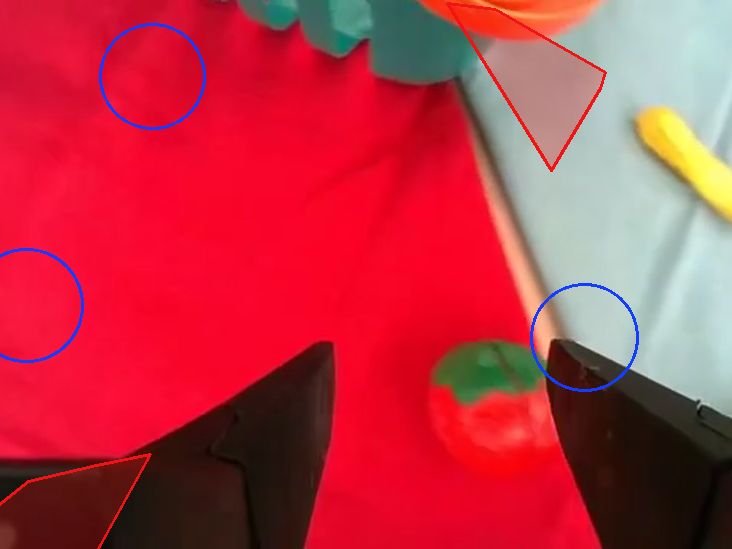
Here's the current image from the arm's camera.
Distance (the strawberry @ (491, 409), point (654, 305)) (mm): 94
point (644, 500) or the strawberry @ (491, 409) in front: point (644, 500)
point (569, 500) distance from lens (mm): 177
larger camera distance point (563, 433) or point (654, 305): point (654, 305)
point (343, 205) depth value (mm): 193
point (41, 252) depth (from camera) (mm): 184
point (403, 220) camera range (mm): 192
